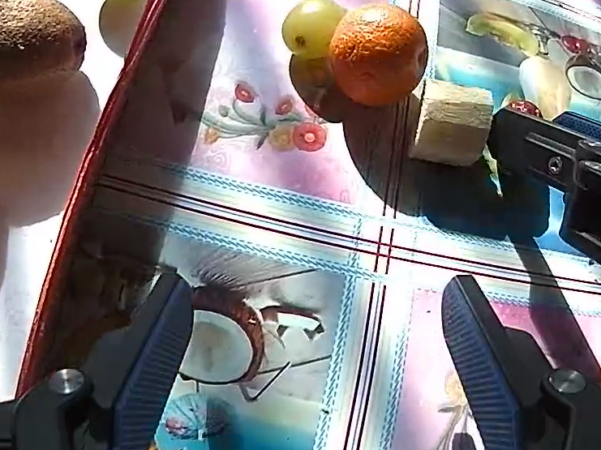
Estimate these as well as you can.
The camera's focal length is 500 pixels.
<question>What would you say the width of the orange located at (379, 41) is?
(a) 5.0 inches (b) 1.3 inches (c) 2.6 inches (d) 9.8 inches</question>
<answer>b</answer>
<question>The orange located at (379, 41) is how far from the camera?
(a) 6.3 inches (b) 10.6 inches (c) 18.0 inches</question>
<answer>a</answer>
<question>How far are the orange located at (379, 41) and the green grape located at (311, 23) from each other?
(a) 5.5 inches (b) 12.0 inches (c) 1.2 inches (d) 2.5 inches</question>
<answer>c</answer>
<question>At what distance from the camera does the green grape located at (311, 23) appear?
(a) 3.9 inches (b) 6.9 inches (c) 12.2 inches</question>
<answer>b</answer>
